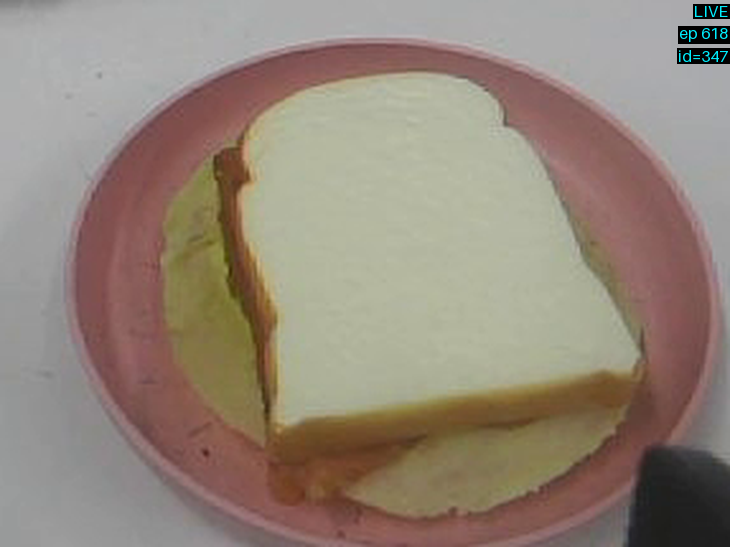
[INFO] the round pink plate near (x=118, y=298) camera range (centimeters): 42.4
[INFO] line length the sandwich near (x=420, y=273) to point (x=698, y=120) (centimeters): 17.4
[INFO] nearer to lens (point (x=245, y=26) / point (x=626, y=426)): point (x=626, y=426)
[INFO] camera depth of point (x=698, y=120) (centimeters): 50.4
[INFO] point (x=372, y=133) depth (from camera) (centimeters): 42.1
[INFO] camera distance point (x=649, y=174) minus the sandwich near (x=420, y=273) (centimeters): 6.2
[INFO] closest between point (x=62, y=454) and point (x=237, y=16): point (x=62, y=454)
